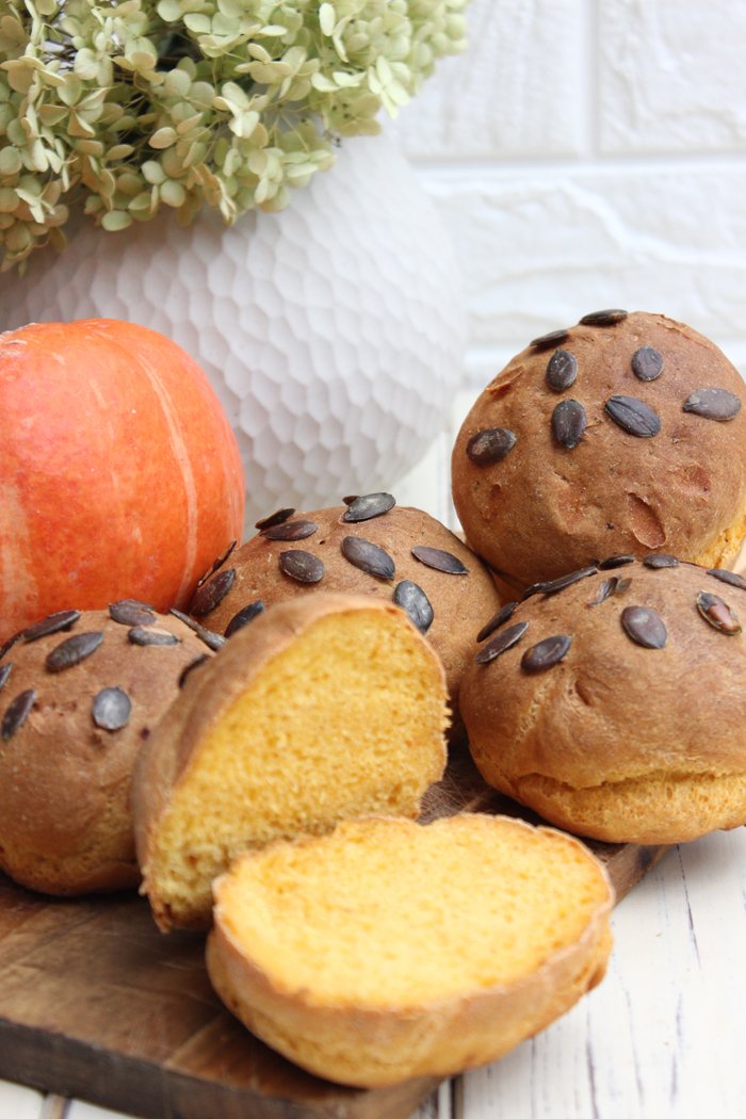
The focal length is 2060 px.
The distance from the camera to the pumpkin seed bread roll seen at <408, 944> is 45.3 cm.
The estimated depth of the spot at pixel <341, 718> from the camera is 49.4 cm.
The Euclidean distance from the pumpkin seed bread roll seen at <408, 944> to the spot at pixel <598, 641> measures 12.4 cm.
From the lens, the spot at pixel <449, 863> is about 48.8 cm away.
